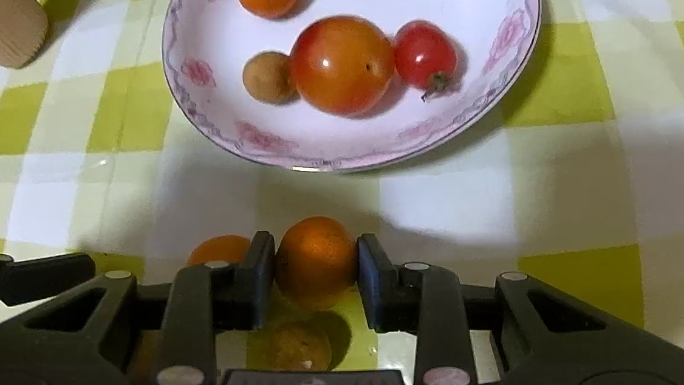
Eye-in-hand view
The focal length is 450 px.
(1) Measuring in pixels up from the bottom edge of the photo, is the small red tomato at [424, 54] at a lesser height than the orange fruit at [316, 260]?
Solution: no
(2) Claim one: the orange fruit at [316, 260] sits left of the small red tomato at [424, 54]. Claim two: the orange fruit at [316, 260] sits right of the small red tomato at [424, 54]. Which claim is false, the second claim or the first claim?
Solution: the second claim
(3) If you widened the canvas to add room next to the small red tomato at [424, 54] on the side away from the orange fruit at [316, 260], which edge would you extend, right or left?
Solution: right
